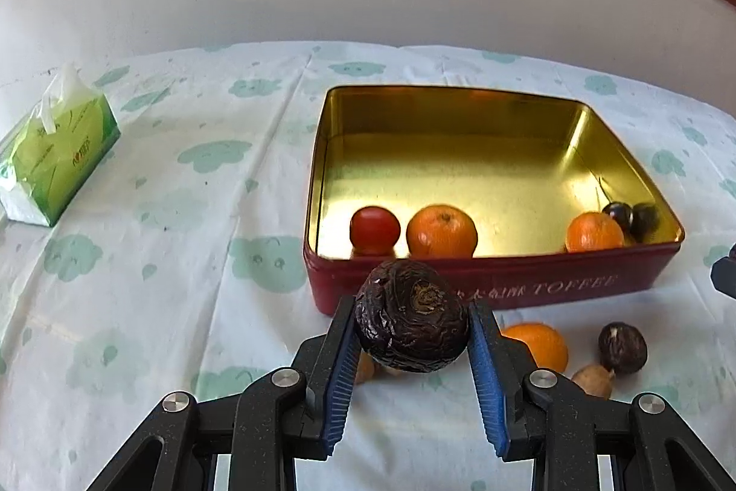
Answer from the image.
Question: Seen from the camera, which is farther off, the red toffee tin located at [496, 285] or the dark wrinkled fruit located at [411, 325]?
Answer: The red toffee tin, by depth.

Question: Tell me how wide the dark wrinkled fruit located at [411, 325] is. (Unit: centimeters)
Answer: Approximately 3.5 cm.

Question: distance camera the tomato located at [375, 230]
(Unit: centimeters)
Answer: I'd say 21.5 cm.

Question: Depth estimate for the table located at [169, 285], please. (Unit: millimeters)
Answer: Approximately 193 mm.

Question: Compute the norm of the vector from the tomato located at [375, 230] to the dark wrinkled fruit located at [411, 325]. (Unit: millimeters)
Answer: 119 mm

